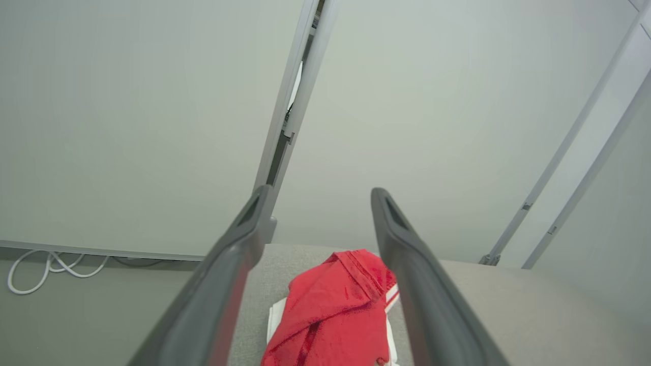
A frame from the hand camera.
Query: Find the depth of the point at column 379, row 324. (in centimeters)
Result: 25.9
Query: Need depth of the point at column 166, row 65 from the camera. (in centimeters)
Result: 51.4
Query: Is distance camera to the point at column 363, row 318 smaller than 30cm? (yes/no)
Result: Yes
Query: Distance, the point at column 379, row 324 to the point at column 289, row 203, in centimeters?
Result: 52.4
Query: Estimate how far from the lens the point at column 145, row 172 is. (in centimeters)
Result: 59.0
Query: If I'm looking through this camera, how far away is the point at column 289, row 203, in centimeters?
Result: 75.0
